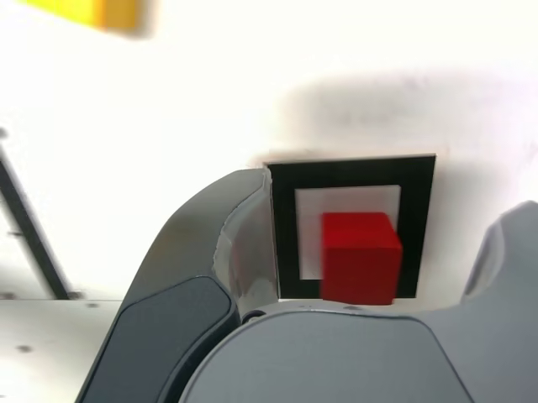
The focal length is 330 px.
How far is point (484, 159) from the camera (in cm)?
18.3
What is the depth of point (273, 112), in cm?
18.3
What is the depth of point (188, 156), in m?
0.20
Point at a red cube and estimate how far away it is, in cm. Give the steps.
Location: (361, 255)
Edge pixels: (321, 258), (401, 258)
Span in the image = 401 - 321 = 80 px
Physical span ≈ 4.2 cm
Distance = focal length × physical span / span in the image = 330 × 4.2 / 80 = 17.3 cm
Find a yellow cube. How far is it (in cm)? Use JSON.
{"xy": [108, 14], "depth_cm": 13.9}
